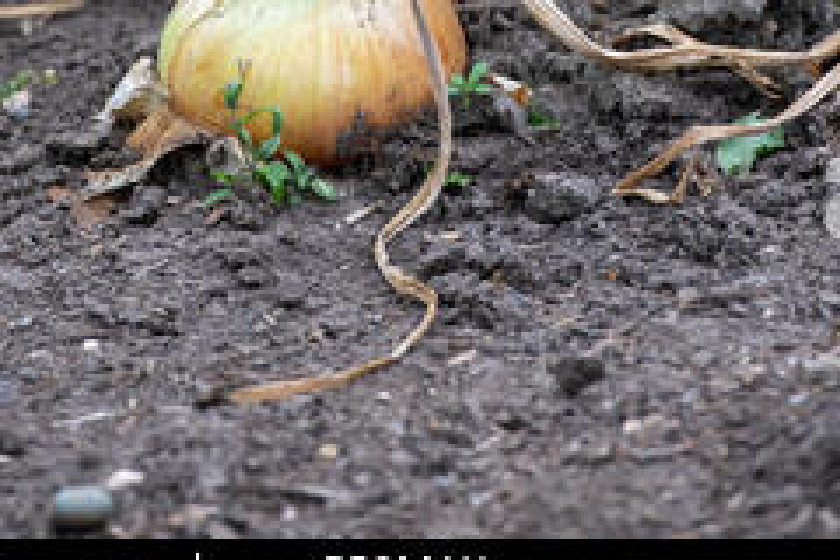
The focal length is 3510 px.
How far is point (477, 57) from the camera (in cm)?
94.7
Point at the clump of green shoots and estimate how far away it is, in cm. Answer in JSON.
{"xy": [264, 159], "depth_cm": 89.5}
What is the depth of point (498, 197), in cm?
88.7
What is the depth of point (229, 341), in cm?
83.7
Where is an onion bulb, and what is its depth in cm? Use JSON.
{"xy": [309, 15], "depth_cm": 89.4}
